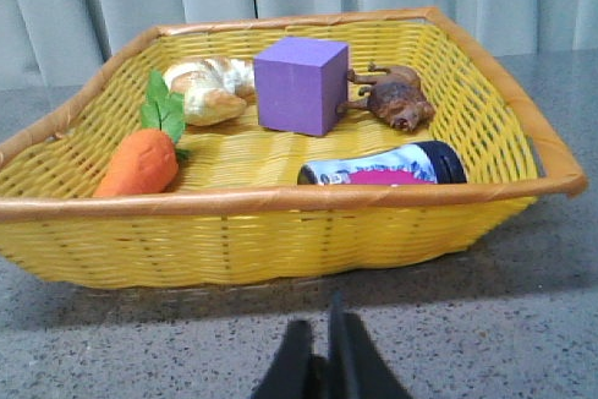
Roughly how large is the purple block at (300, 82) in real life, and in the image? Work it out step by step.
Physical size ~ 8.1 cm
Edges: (298, 131), (302, 38)
Size in the image = sqrt((302 - 298)**2 + (131 - 38)**2) = 93 px
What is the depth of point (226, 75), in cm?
52.5
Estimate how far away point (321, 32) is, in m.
0.586
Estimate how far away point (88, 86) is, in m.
0.462
